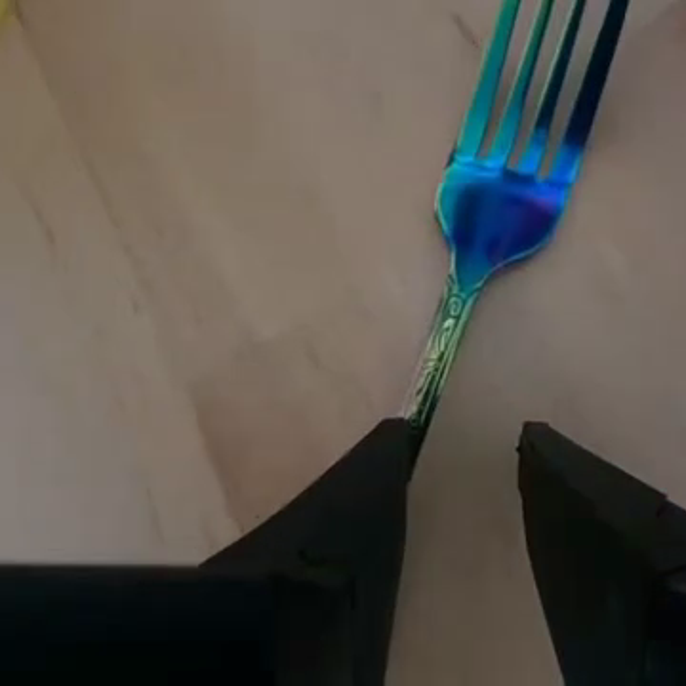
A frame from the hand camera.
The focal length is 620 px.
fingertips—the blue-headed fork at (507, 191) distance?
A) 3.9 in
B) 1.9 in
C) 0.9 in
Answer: B
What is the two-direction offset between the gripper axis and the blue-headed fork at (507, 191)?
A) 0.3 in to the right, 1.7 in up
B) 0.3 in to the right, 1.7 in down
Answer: A
